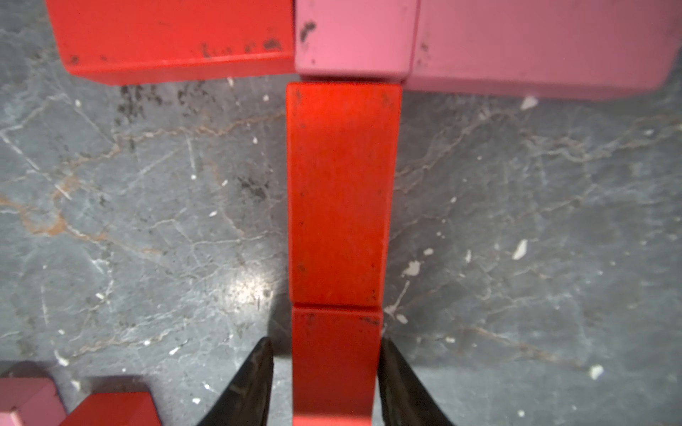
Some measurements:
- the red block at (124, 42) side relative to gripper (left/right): left
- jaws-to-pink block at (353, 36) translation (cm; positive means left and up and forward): -0.5, +9.8, +0.7
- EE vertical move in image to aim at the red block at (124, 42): up
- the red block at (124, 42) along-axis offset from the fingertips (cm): 0.9
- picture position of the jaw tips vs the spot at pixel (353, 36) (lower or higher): lower
